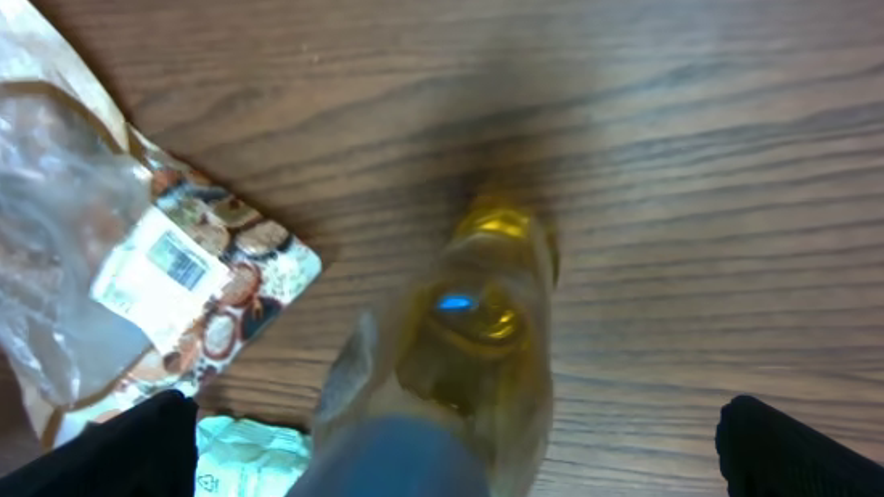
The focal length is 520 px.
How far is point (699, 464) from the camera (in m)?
0.219
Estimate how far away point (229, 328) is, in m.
0.210
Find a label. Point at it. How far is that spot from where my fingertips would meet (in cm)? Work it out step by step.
Where the fingertips would meet: pixel (469, 420), depth ≈ 9.5 cm
Label: pixel (159, 277), depth ≈ 20.4 cm
Forward = object depth − fingertip depth = 20.4 − 9.5 = 10.9 cm
Right of the fingertips ≈ -12.2 cm
Down from the fingertips ≈ -1.6 cm
Straight-line distance = √(forward² + right² + down²) = √(10.9² + (-12.2)² + (-1.6)²) = 16.4 cm
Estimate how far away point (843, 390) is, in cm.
20.4
